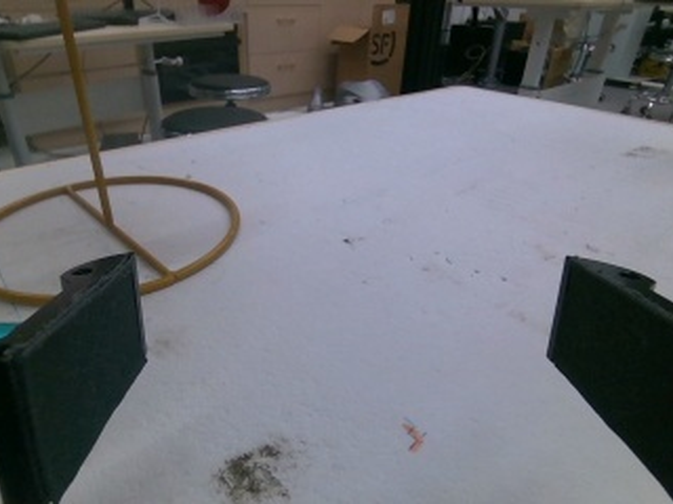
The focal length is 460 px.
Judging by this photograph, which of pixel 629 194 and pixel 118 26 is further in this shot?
pixel 118 26

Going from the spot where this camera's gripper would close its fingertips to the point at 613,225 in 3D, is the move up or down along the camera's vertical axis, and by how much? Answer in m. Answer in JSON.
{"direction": "up", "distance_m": 0.023}

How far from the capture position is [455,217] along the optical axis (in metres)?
0.31

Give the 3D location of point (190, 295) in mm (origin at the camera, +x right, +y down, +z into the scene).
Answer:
(-71, 21, 215)

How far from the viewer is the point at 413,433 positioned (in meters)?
0.16

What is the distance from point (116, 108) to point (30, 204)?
179.2 cm

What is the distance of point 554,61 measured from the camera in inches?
92.72

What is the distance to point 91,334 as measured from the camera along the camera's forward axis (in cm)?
7.2

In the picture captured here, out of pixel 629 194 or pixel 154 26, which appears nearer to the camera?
pixel 629 194

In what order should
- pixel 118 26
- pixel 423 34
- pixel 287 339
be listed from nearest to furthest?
pixel 287 339
pixel 118 26
pixel 423 34

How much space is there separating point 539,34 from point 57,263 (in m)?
2.40

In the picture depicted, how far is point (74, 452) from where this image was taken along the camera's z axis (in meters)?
0.07

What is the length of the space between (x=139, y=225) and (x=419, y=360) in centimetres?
18.7

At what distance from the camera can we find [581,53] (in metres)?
2.90

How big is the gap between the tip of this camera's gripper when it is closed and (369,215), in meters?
0.19

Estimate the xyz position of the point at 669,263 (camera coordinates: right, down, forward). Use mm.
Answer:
(188, 6, 272)

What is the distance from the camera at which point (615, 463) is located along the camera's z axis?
6.05 inches

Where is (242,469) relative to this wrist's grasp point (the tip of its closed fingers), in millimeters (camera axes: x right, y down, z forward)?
(-31, 62, 27)

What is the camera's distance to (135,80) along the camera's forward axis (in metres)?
1.83

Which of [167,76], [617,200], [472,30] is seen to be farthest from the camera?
[472,30]

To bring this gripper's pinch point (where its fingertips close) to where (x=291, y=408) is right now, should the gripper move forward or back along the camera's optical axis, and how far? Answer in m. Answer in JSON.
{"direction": "forward", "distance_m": 0.049}

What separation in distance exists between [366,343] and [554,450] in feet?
0.25

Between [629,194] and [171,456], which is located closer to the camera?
[171,456]

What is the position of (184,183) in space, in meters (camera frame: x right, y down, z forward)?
(-0.113, -0.050, 0.327)

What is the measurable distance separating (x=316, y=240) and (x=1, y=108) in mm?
1667

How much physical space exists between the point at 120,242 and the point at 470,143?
0.34 meters

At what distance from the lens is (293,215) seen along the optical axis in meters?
0.30
